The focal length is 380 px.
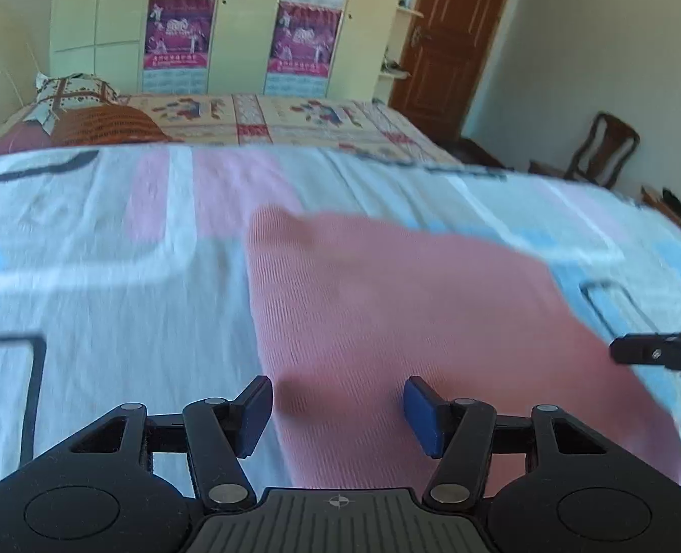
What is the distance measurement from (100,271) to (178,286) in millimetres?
65

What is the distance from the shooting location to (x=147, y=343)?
205 mm

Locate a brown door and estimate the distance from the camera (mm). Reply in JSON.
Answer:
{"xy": [450, 35], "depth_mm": 2594}

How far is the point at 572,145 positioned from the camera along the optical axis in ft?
7.599

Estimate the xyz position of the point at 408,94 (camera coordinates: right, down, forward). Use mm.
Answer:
(564, -1523, 2871)

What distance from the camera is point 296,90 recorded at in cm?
214.3

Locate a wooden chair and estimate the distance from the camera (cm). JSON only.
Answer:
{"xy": [597, 151], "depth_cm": 209.2}

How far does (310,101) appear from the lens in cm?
170.4

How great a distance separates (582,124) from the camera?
2.199 metres

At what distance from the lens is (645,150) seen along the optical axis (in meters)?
1.760

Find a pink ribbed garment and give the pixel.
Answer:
[390,318]

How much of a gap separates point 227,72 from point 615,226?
2100mm

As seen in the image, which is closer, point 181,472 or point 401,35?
point 181,472

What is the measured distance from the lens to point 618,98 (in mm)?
1870

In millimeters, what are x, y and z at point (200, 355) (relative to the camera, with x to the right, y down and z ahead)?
(-83, 46, 209)

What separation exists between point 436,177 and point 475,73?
3.176m

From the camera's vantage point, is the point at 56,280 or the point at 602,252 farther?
the point at 602,252

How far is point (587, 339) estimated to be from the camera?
0.245 meters

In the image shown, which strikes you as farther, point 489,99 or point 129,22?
point 489,99

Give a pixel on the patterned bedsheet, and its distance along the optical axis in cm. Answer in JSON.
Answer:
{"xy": [86, 258], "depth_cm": 24.5}

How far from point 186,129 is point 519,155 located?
2654 mm
